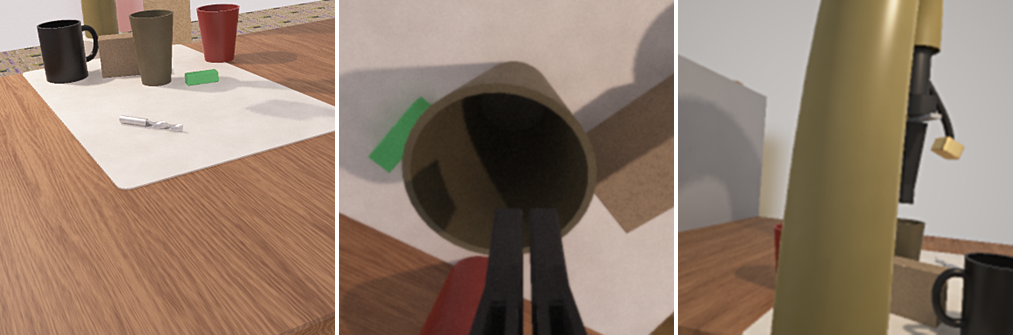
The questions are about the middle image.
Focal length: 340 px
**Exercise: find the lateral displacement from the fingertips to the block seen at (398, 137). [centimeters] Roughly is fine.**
Left by 8 cm

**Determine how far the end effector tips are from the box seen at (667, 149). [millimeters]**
98 mm

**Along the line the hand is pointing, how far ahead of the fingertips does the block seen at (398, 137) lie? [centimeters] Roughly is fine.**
12 cm

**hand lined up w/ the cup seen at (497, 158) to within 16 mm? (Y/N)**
N

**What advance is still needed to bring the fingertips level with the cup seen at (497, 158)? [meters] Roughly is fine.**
0.10 m

